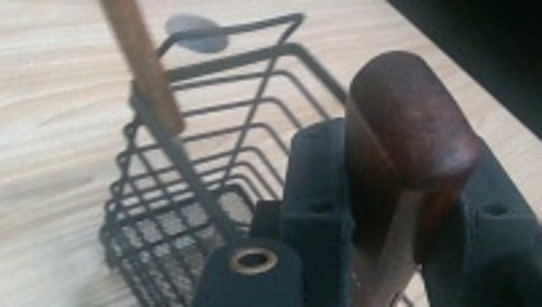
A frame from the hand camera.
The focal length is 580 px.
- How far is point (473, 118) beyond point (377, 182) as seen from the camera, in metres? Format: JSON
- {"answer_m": 0.430}
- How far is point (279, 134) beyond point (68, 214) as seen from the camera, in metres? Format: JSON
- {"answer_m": 0.097}
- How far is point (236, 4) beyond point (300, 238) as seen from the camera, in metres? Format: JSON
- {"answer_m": 0.434}
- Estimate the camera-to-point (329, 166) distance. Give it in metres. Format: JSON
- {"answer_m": 0.091}
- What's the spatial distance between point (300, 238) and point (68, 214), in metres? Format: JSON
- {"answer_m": 0.260}
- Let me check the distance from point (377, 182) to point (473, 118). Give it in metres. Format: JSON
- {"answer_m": 0.463}
